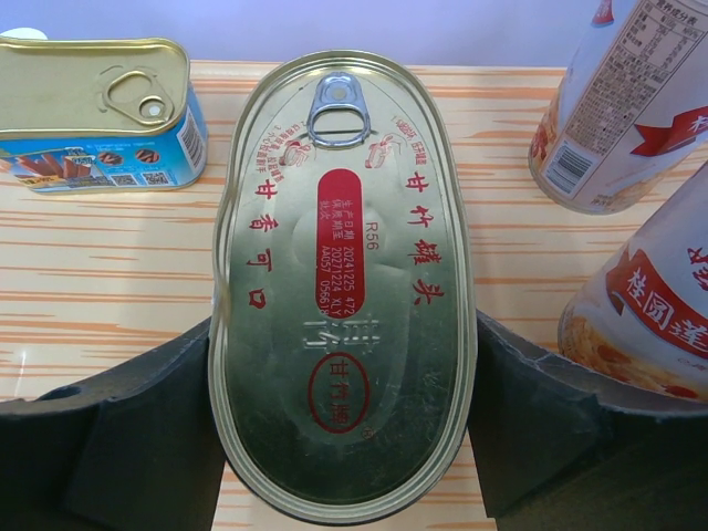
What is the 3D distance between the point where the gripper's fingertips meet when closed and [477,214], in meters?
0.109

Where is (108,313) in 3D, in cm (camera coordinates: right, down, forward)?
(-11.1, 2.1, 19.5)

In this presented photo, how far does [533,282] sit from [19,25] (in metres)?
0.513

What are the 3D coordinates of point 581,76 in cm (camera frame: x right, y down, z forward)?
(9.3, -7.8, 17.5)

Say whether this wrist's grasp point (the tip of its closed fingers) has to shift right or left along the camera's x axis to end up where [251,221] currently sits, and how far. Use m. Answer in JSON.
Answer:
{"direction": "left", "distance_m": 0.024}

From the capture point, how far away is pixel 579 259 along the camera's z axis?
212 millimetres

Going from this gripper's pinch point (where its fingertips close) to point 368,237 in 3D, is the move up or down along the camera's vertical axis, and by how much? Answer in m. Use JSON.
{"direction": "up", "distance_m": 0.024}

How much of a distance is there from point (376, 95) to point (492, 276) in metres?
0.116

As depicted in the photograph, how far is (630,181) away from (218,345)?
191 millimetres

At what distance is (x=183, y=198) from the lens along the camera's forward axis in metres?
0.224

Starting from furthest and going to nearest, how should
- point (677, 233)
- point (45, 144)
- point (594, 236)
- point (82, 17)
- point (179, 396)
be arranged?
point (82, 17) → point (594, 236) → point (45, 144) → point (677, 233) → point (179, 396)

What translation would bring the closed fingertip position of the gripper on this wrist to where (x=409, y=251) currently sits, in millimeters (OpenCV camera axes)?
(15, -21, -44)

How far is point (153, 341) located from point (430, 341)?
0.140m

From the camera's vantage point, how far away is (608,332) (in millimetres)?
150

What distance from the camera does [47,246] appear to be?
0.208 meters

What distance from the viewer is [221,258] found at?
4.17 inches

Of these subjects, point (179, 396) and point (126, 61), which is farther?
point (126, 61)

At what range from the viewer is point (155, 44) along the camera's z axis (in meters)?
0.202

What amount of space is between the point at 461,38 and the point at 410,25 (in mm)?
50

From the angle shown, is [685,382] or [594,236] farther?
[594,236]

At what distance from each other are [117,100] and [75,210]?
66 millimetres

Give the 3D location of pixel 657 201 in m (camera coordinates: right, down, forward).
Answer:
(0.158, -0.034, 0.222)

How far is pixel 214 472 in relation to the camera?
113mm

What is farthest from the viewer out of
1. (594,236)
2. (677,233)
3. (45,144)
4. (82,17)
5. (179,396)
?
(82,17)

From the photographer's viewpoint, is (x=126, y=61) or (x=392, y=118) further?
(x=126, y=61)

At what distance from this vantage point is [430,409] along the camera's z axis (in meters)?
0.096

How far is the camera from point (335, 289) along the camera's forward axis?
0.101 metres
